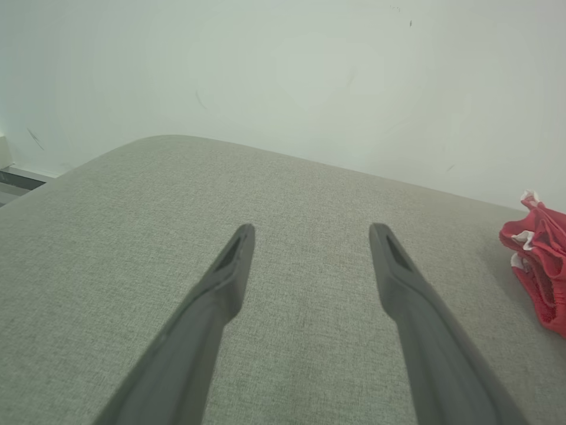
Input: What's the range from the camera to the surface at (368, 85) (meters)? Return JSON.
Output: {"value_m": 0.584}
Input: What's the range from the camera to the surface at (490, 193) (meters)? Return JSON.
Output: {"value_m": 0.633}
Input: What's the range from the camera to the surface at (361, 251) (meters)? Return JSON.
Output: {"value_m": 0.281}
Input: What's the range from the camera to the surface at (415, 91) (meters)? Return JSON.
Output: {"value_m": 0.571}
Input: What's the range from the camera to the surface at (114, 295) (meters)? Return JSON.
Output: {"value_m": 0.220}
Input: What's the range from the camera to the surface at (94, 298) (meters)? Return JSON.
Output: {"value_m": 0.217}
